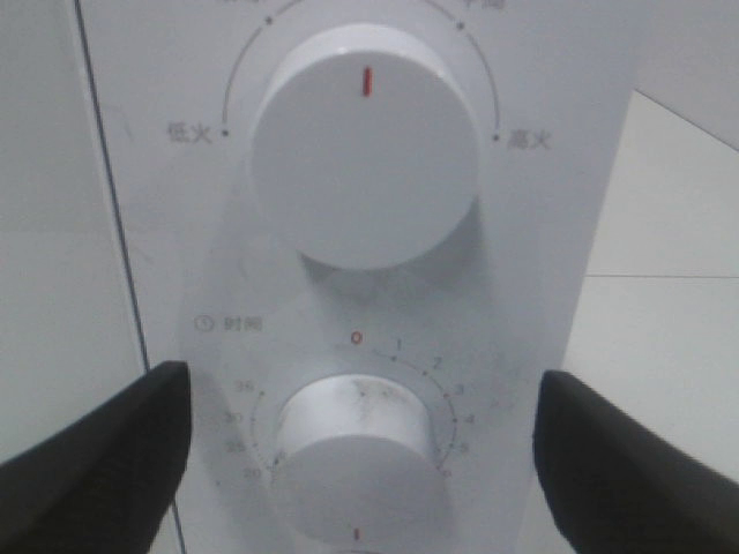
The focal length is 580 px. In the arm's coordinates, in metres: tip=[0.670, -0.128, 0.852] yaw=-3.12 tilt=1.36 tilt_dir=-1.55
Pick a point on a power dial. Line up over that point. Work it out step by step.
Power dial: at (363, 150)
Where the gripper would land: (370, 406)
Error right in the image ≈ -0.004 m
Error up in the image ≈ -0.002 m
Image right, in the arm's axes = (cos(yaw), sin(yaw)) = (cos(-3.12), sin(-3.12)) = (-1.000, -0.022)
Image up, in the arm's axes = (-sin(yaw), cos(yaw)) = (0.022, -1.000)
Move = error right × image right + error up × image up = -0.004 × (-1.000, -0.022) + (-0.002) × (0.022, -1.000) = (0.004, 0.002) m
Goal = tip + move = (0.670, -0.128) + (0.004, 0.002) = (0.674, -0.126) m
Length of the move = √(0.004² + 0.002²) = 0.004 m
Lined up before moving (within 0.02 m)? 0.004 < 0.02, so yes
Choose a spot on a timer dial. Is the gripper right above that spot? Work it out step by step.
Timer dial: at (351, 421)
Where the gripper would land: (370, 406)
Error right in the image ≈ -0.004 m
Error up in the image ≈ -0.003 m
Image right, in the arm's axes = (cos(yaw), sin(yaw)) = (cos(-3.12), sin(-3.12)) = (-1.000, -0.022)
Image up, in the arm's axes = (-sin(yaw), cos(yaw)) = (0.022, -1.000)
Move = error right × image right + error up × image up = -0.004 × (-1.000, -0.022) + (-0.003) × (0.022, -1.000) = (0.004, 0.003) m
Goal = tip + move = (0.670, -0.128) + (0.004, 0.003) = (0.674, -0.125) m
Length of the move = √(0.004² + 0.003²) = 0.005 m
Lined up (within 0.02 m)? 0.005 < 0.02, so yes
